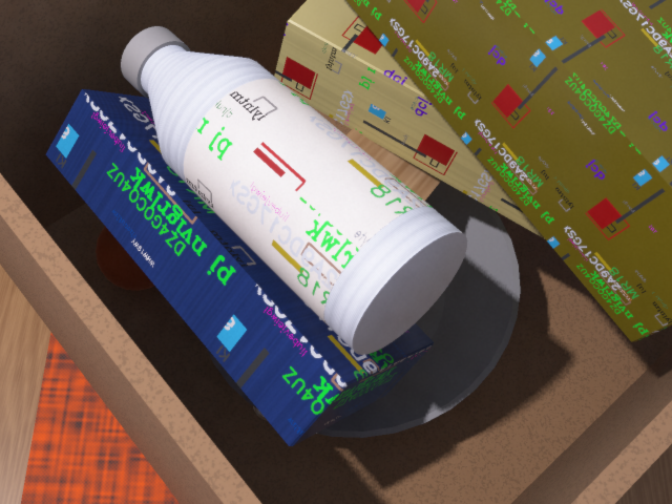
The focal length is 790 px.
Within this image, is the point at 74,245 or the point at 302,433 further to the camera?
the point at 74,245

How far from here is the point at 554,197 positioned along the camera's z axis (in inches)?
11.82

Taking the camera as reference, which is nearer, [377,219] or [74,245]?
[377,219]

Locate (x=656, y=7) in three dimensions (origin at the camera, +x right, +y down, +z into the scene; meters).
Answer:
(0.117, -0.090, 0.296)

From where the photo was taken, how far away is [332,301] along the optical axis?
0.277 metres

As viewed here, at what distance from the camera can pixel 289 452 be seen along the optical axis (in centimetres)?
40.8

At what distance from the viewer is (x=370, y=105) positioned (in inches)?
14.39

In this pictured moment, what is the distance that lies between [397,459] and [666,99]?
0.225 m

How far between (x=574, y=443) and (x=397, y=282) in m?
0.195

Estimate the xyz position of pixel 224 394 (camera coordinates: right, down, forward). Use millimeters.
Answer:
(-60, 76, 419)

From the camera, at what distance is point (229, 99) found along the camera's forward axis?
0.999 feet

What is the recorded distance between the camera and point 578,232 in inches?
11.83

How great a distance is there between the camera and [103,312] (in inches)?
10.09

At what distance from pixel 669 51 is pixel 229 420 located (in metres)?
0.267

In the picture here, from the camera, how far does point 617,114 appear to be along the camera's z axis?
10.50 inches

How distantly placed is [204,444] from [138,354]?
3.7 cm

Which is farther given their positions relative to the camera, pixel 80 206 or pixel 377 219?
pixel 80 206
